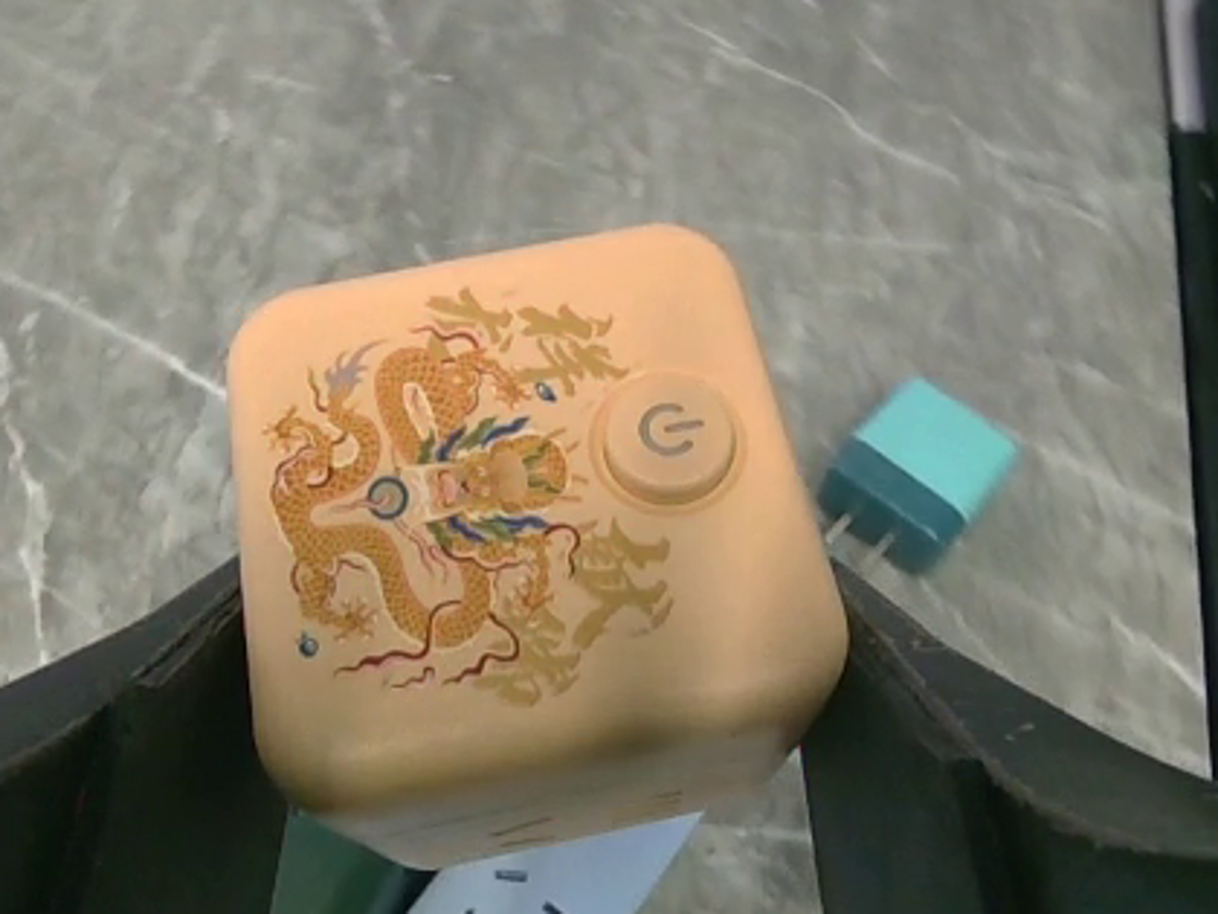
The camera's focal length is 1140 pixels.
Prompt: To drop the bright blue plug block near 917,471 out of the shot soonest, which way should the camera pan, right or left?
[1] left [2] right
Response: [1]

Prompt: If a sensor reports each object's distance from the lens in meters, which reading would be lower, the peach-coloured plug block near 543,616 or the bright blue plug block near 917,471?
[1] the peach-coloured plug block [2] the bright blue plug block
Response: [1]

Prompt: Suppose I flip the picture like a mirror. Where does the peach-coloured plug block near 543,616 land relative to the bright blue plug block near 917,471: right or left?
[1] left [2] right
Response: [2]

